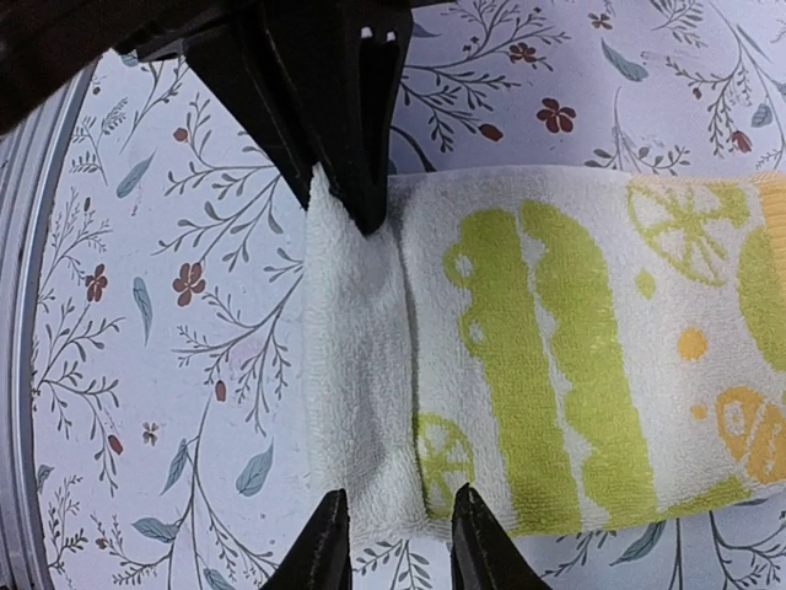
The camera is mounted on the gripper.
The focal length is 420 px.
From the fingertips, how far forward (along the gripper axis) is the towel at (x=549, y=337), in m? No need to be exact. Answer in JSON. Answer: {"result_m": 0.05}
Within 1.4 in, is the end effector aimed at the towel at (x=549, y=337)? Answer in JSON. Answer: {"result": false}
